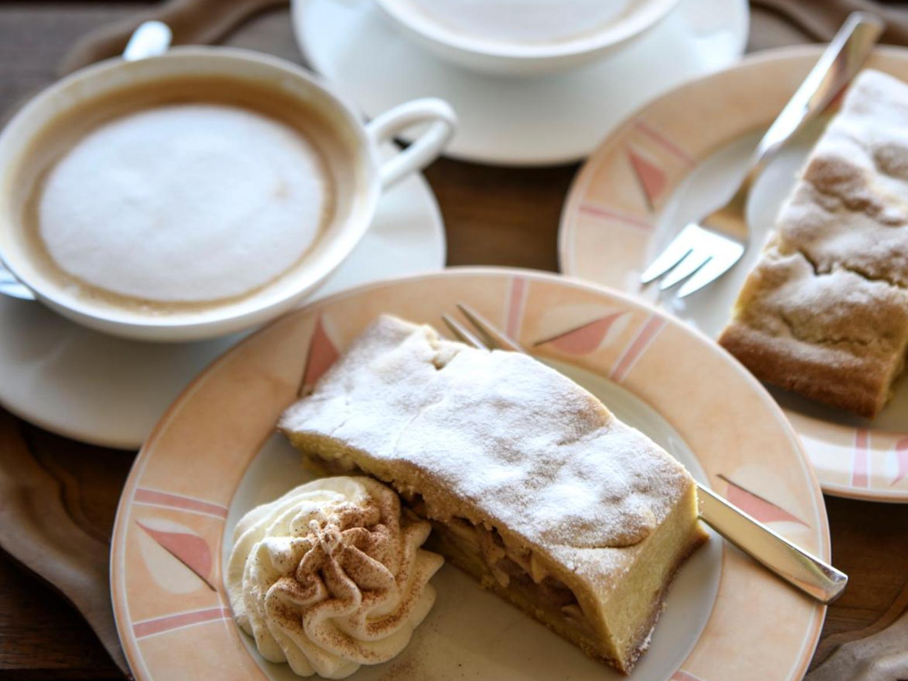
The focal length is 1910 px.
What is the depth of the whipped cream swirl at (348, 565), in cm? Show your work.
Edges: (227, 566), (441, 566)
Real size ≈ 5.7 cm
Apparent size = 441 − 227 = 214 px
Distance = focal length × real size / apparent size = 1910 × 5.7 / 214 = 50.9 cm
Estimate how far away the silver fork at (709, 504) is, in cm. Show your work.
Edges: (445, 314), (841, 595)
Real size ≈ 13.1 cm
Apparent size = √((841 − 445)² + (595 − 314)²) = 486 px
Distance = focal length × real size / apparent size = 1910 × 13.1 / 486 = 51.5 cm
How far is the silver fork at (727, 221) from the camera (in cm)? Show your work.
Edges: (880, 19), (657, 297)
Real size ≈ 11.5 cm
Apparent size = √((880 − 657)² + (297 − 19)²) = 356 px
Distance = focal length × real size / apparent size = 1910 × 11.5 / 356 = 61.7 cm
